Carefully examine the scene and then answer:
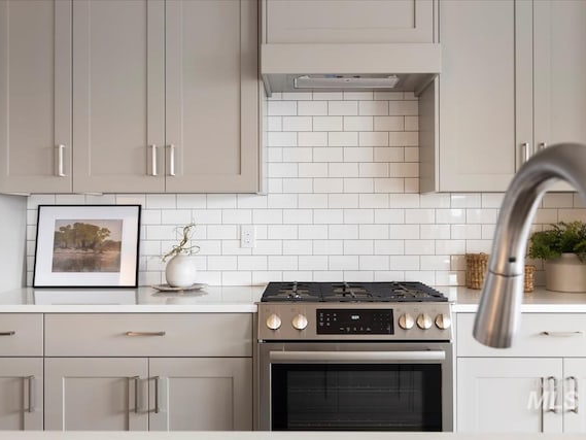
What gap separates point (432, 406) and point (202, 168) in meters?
1.42

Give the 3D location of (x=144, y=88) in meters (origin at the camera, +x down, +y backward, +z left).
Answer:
(-0.61, -2.51, 0.68)

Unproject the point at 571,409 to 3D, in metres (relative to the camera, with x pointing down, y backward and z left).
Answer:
(0.78, -2.23, -1.14)

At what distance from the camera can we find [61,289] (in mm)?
2754

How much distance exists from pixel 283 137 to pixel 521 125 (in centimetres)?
115

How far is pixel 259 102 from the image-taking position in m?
2.49

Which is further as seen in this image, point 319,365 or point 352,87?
point 352,87

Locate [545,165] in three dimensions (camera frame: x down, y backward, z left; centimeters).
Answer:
(-4, -43, -20)

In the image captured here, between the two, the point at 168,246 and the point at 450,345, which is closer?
the point at 450,345

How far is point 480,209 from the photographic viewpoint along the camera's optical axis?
285cm

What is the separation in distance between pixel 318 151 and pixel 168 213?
856mm

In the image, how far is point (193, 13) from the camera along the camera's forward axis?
2.50 meters

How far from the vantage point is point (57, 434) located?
3.13ft

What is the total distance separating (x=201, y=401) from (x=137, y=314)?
443 millimetres

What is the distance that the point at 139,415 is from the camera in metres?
2.24

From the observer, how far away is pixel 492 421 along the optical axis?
2.24 meters

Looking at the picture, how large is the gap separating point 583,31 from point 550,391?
5.22 feet

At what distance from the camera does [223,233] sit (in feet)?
9.41

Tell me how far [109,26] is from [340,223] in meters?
1.47

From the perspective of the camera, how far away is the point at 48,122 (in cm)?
253

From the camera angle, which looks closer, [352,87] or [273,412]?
[273,412]
